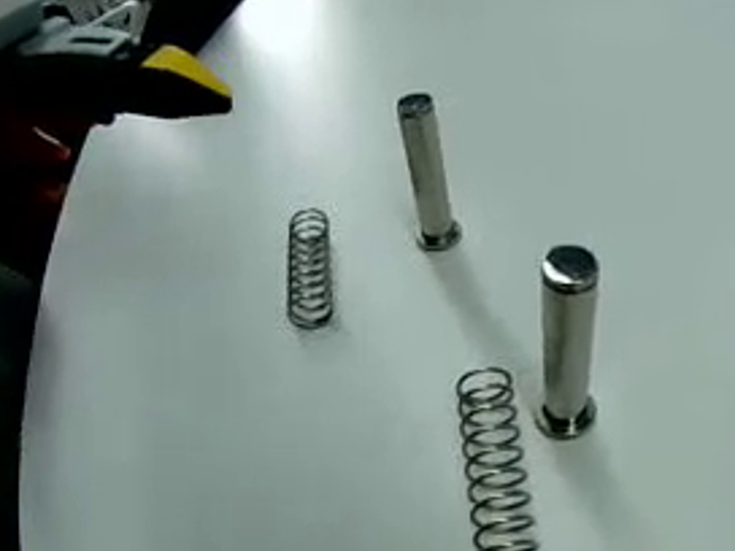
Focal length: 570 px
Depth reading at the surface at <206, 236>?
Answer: It's 26.1cm away.
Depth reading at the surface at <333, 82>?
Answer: It's 35.1cm away.
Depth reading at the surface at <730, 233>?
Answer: It's 18.3cm away.
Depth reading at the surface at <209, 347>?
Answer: It's 20.8cm away.
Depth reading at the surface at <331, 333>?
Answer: It's 19.3cm away.
